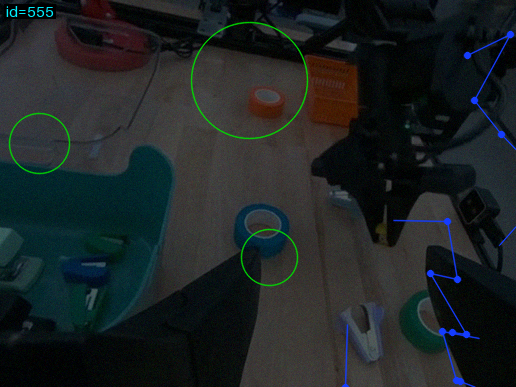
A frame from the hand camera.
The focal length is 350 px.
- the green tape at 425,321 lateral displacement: right 0.108 m
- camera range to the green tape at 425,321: 0.355 m
